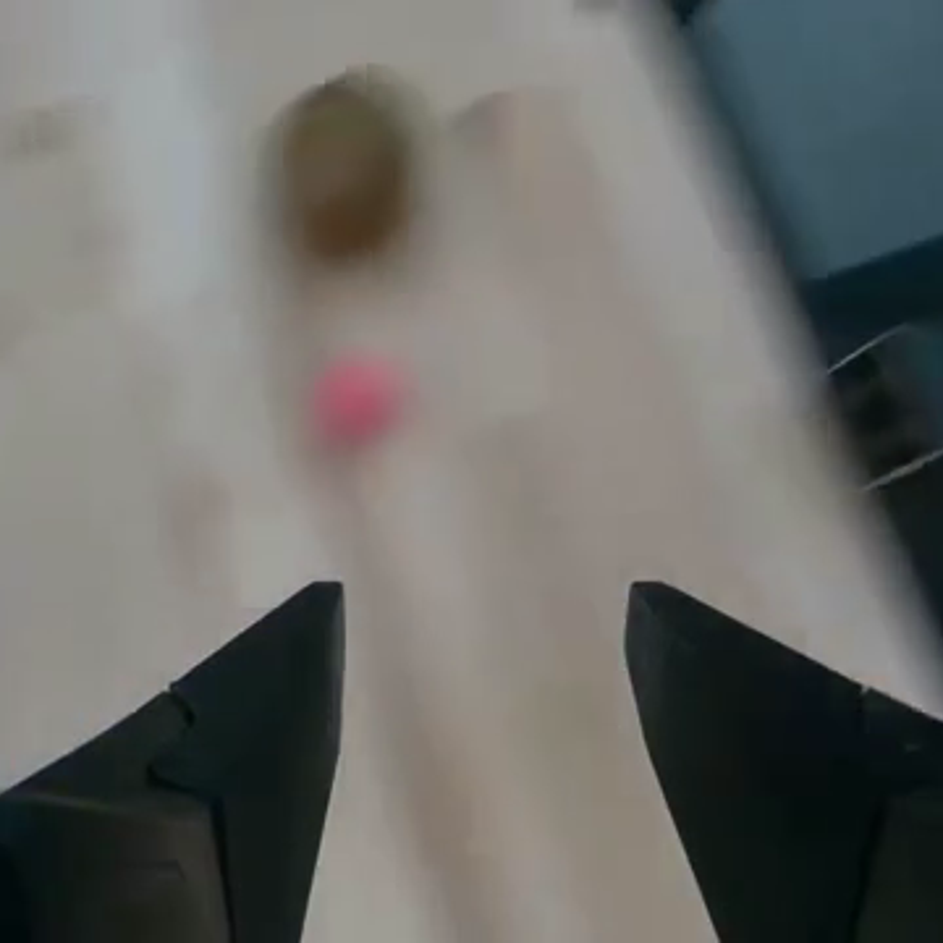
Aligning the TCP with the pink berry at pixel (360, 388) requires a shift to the left.
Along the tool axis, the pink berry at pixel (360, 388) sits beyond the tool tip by 203 millimetres.
